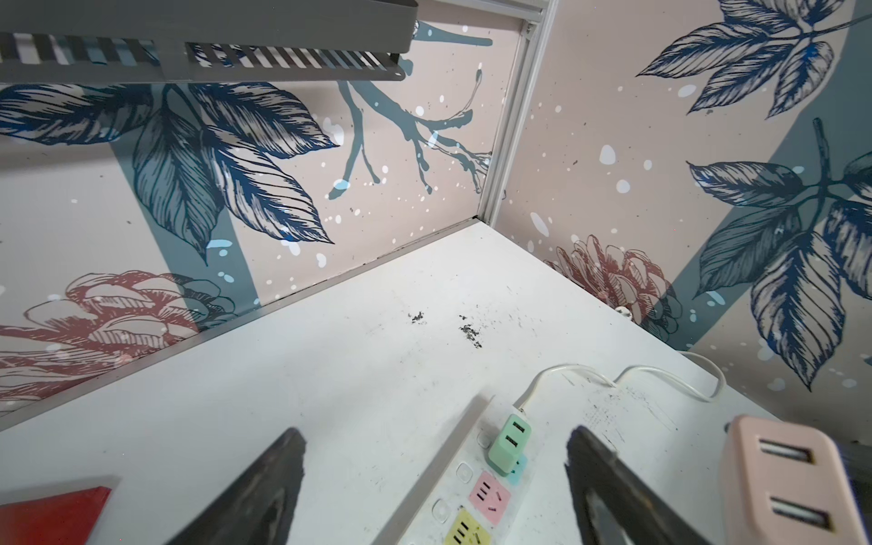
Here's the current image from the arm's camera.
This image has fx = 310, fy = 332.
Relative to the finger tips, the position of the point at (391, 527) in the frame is lower.
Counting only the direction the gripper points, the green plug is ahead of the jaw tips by 13.9 centimeters.
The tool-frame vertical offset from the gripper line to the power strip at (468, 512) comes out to 25.0 centimeters down.
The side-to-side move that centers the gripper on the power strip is 3.5 centimeters to the right.
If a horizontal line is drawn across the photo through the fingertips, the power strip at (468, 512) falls below it.
